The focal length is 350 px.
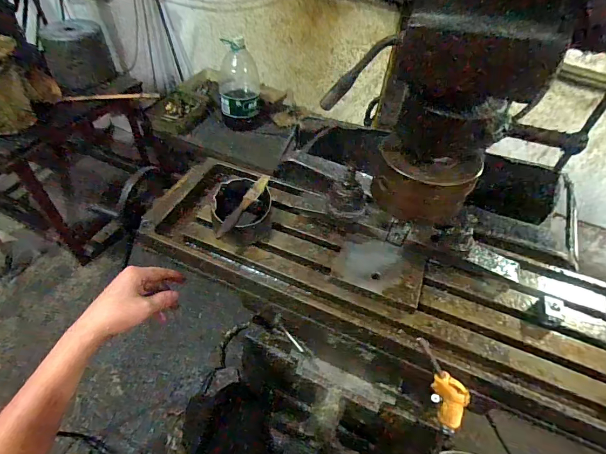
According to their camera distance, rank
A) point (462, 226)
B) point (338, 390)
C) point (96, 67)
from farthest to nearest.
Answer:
point (96, 67) > point (338, 390) > point (462, 226)

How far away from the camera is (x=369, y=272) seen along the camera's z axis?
0.55 meters

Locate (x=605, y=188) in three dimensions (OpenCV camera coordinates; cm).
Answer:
(123.1, -15.9, 157.8)

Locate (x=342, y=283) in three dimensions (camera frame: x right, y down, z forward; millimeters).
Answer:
(57, 85, 535)

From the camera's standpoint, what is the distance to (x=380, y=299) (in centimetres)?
51.8

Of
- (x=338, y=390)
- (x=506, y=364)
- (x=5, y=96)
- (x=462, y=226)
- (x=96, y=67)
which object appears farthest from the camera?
(x=96, y=67)

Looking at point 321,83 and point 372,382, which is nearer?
point 372,382

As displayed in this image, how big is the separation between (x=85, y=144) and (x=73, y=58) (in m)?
0.37

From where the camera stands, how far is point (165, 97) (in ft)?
5.19

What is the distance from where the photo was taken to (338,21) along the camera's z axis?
151.9 centimetres

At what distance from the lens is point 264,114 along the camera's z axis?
1556 millimetres

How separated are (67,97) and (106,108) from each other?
209 mm

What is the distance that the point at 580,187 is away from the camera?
1.60m

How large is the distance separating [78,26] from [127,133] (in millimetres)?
525

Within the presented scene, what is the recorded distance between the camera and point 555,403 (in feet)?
1.52

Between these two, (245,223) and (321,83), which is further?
(321,83)

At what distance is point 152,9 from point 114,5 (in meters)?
0.19

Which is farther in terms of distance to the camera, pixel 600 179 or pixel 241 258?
pixel 600 179

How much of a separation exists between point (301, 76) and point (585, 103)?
44.26 inches

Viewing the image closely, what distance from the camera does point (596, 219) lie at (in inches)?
67.32

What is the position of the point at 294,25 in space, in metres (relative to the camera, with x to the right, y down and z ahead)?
(-0.046, -0.919, 1.592)

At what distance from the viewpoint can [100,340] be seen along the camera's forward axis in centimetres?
35.5

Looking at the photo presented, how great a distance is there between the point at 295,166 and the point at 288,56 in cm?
121.1
